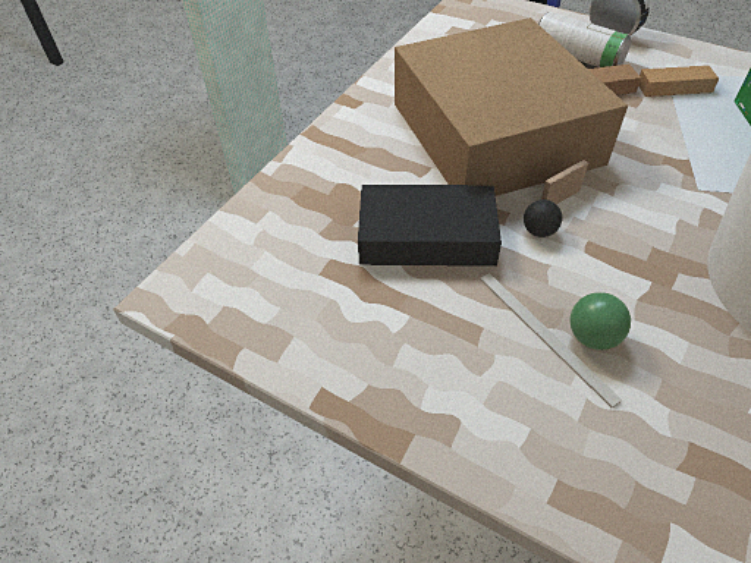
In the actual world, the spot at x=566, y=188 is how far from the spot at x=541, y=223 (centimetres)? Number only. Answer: 8.3
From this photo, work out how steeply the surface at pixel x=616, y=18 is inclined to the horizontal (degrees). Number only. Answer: 90
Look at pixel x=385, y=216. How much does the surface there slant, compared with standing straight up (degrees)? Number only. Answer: 90
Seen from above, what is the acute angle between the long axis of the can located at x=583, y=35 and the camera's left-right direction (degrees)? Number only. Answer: 37
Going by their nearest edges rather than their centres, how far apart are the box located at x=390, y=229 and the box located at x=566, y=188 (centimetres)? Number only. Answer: 5.9
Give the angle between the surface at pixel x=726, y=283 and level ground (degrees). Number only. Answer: 84
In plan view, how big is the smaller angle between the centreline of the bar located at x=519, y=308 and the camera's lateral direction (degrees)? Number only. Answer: 56
